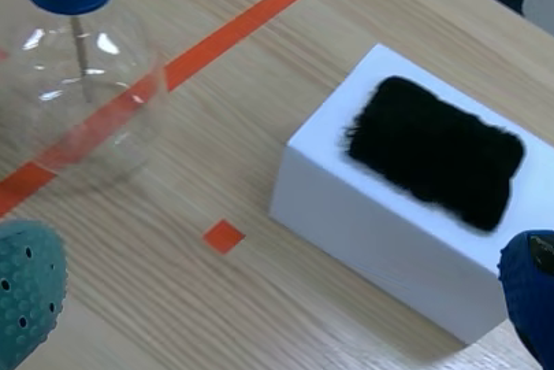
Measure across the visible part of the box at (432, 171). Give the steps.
Actual size ≈ 13.0 cm
Endpoints: (367, 278), (475, 102)
Apparent size = √((475 - 367)² + (278 - 102)²) = 206 px
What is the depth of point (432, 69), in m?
0.469
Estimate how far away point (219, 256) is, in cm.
33.4
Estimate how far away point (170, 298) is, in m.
0.314
